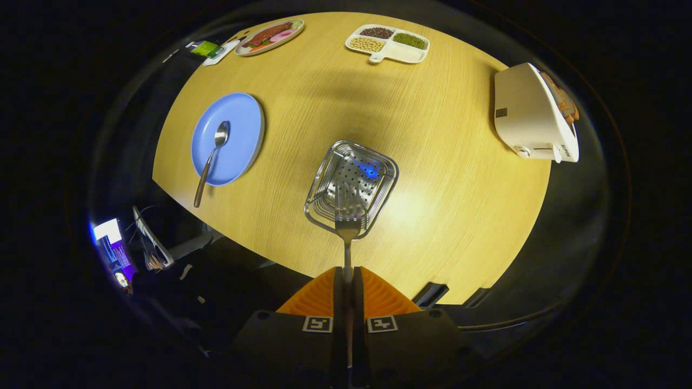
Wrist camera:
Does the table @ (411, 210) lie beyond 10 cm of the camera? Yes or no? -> yes
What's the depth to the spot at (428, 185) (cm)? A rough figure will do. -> 25 cm
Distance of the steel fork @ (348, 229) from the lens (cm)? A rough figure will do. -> 15 cm
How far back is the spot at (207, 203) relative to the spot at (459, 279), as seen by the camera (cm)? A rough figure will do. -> 4 cm
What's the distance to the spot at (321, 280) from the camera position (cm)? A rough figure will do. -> 12 cm
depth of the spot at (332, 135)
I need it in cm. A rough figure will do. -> 26 cm
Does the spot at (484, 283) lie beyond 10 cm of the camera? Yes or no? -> yes
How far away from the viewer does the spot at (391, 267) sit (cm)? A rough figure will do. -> 28 cm
